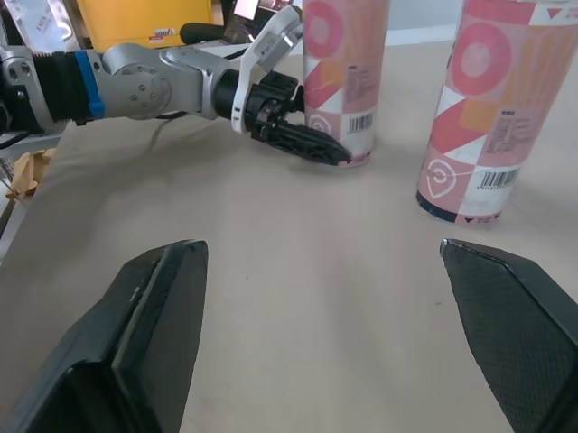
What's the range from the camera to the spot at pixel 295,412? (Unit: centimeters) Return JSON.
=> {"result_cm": 17}
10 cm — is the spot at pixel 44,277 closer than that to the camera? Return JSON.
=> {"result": false}
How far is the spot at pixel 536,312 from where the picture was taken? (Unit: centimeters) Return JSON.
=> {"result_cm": 6}
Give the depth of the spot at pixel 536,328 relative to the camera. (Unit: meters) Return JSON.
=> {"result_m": 0.06}
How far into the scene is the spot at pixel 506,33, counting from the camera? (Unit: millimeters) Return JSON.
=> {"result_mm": 189}
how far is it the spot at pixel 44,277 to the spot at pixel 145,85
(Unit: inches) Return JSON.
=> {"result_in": 7}
